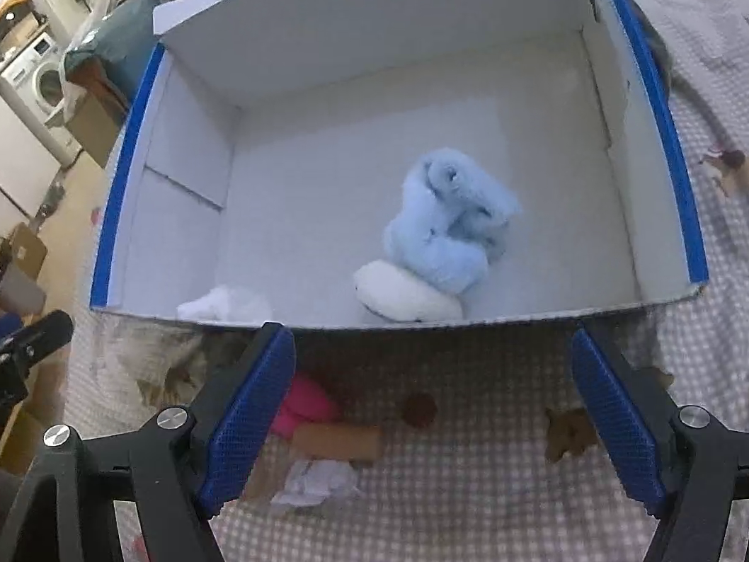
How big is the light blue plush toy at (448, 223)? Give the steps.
True span ≈ 6.9 cm
Opposite edges: (417, 275), (482, 168)
Span in the image = sqrt((482 - 417)^2 + (275 - 168)^2) = 125 px
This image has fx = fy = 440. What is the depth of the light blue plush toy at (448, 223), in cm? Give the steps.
Depth = focal length * true span / span in the image = 440 * 6.9 / 125 = 24.3 cm
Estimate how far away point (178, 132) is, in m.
0.310
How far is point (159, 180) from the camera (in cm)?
28.7
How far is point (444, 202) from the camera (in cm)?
23.7
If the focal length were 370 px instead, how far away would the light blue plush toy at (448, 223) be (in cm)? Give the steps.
Depth = focal length * true span / span in the image = 370 * 6.9 / 125 = 20.4 cm
